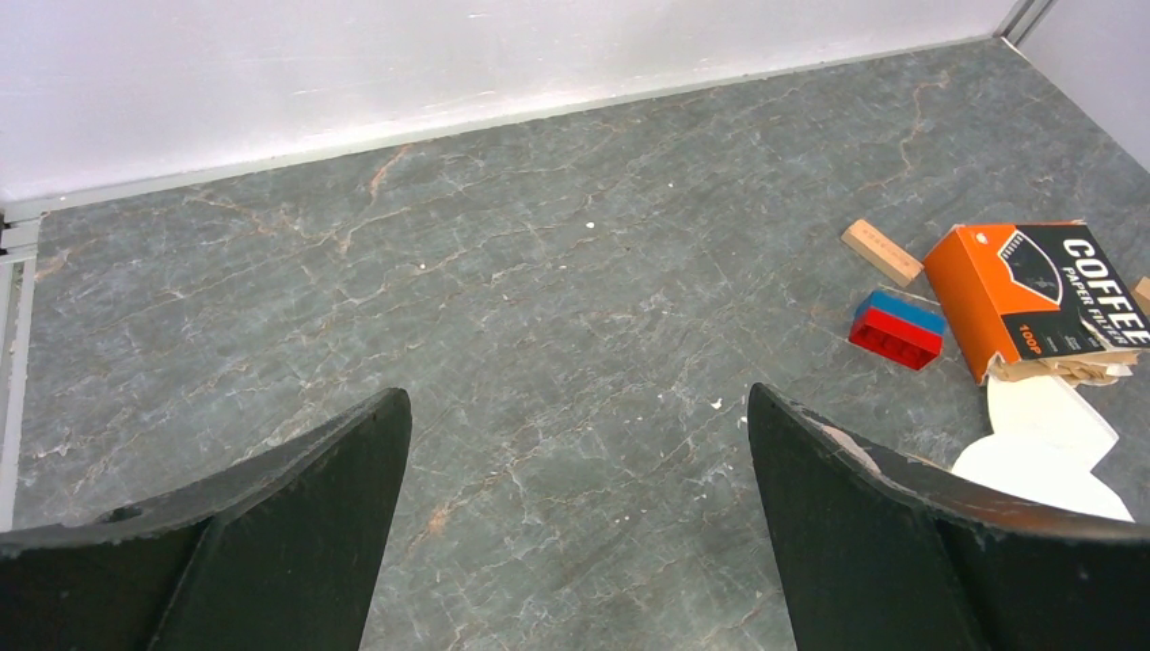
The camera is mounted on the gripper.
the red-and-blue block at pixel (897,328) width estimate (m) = 0.048
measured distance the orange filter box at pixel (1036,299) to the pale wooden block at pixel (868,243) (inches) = 5.5
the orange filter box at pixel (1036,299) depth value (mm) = 481
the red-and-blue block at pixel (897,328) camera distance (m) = 0.485
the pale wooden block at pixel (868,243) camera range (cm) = 55.1
